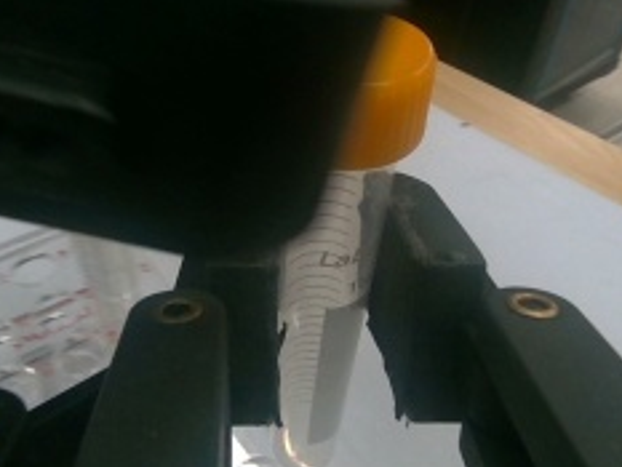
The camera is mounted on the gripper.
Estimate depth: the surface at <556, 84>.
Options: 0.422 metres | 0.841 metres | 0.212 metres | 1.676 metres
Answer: 1.676 metres
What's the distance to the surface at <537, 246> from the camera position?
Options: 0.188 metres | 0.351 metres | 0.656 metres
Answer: 0.351 metres
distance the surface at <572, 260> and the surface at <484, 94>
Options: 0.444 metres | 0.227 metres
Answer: 0.227 metres
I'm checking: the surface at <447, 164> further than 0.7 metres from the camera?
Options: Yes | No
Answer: No
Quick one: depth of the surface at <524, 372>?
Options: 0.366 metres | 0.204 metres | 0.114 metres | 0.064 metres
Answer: 0.064 metres
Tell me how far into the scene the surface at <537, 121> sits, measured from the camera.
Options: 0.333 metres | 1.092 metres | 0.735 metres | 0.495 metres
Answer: 0.495 metres
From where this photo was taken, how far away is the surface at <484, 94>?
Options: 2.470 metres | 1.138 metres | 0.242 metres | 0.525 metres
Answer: 0.525 metres
